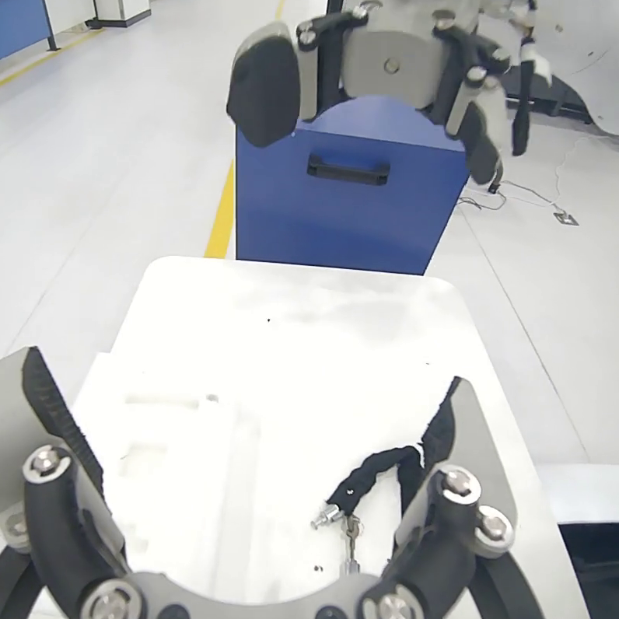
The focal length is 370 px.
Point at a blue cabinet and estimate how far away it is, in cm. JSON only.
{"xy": [340, 201], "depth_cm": 69.1}
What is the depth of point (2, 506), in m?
0.078
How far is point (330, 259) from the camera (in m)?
0.780
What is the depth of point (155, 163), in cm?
234.5
